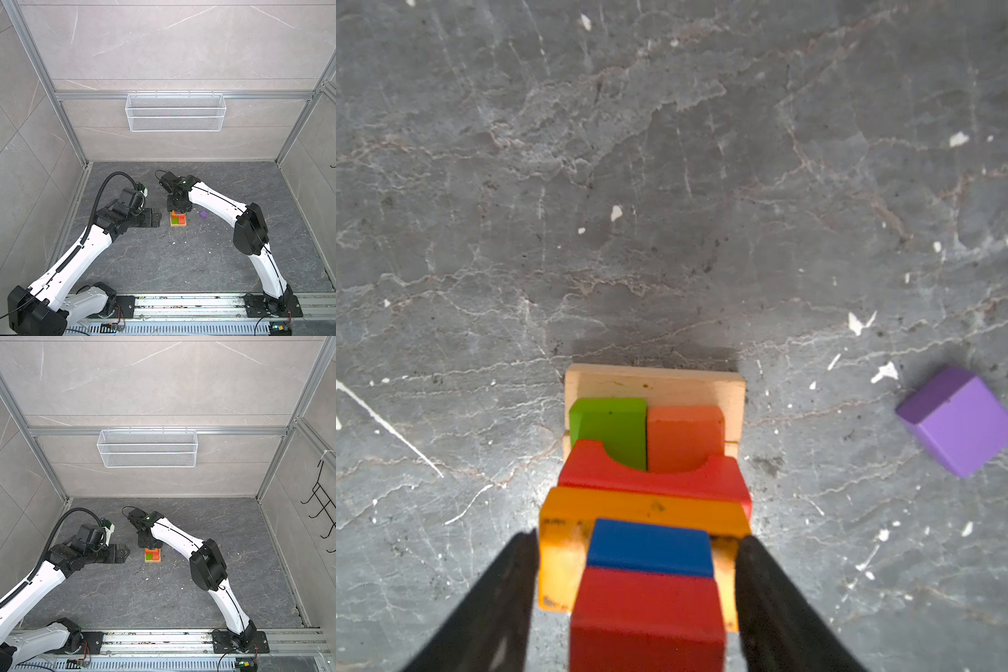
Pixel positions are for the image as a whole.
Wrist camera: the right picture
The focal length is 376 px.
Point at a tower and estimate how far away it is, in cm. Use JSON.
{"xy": [652, 454], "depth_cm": 14.3}
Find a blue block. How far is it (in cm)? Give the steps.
Position in the image: (646, 547)
Endpoints: (590, 542), (711, 553)
Apparent size = √((711 - 590)² + (553 - 542)²) = 121 px
Real size ≈ 2.8 cm
Distance = focal length · real size / apparent size = 376 · 2.8 / 121 = 8.7 cm
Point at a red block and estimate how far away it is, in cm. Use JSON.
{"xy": [644, 616], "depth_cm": 7.3}
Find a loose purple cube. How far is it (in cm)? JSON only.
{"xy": [958, 421], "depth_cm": 14.9}
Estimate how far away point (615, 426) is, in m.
0.142
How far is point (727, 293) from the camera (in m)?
0.162
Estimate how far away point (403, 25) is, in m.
0.154
